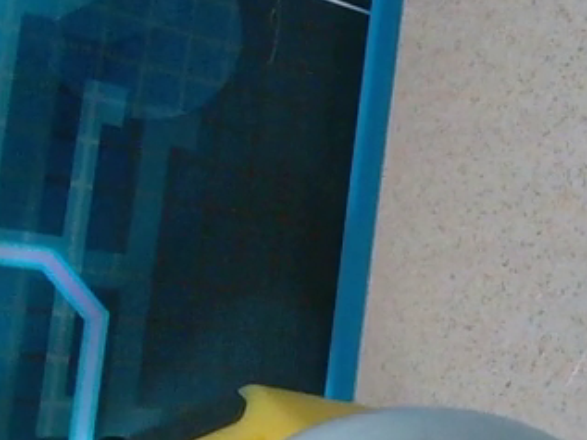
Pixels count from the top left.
### What is the depth value of the surface at (x=486, y=135), in inches? Just the number.
20.2

### The surface at (x=237, y=167) is how far from the camera, in inches? Just the number.
27.3

### Work out how far the surface at (x=37, y=137) is from the camera's viewpoint. Answer in inches. Just the number.
25.0

### Depth estimate for the surface at (x=193, y=333), please. Answer in inches. Just the number.
26.2

### depth of the surface at (x=454, y=56)
Answer in inches. Just the number.
22.6

### i need the depth for the surface at (x=363, y=366)
Answer in inches. Just the number.
24.5

### Compute the depth of the surface at (x=419, y=187) in camera coordinates. Answer in inches. Just the number.
23.1

### How much distance lies between the surface at (x=193, y=333) and the surface at (x=486, y=135), point to point, in inches? Just the number.
12.5

